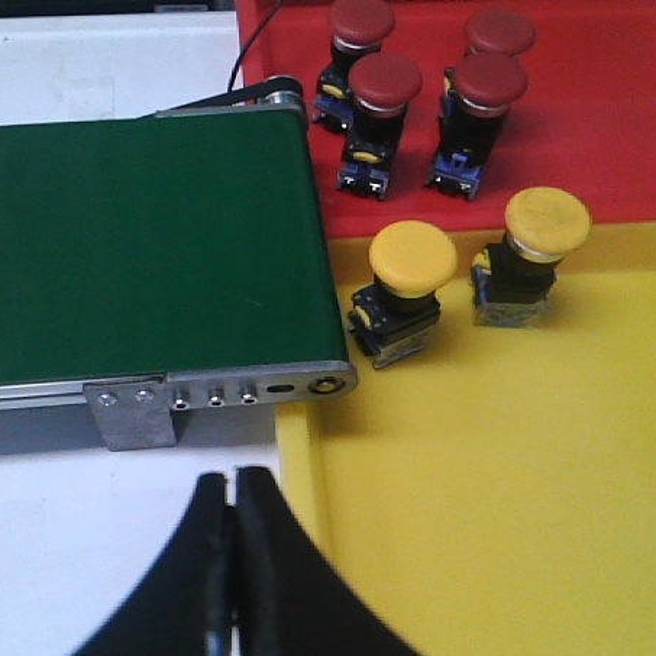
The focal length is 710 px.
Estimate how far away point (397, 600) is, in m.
0.31
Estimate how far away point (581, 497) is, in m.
0.33
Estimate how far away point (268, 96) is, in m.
0.38
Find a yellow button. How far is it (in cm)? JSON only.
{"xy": [411, 254], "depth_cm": 31.1}
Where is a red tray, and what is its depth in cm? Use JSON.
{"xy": [604, 123], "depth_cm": 45.9}
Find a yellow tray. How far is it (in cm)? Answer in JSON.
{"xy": [498, 488], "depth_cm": 33.5}
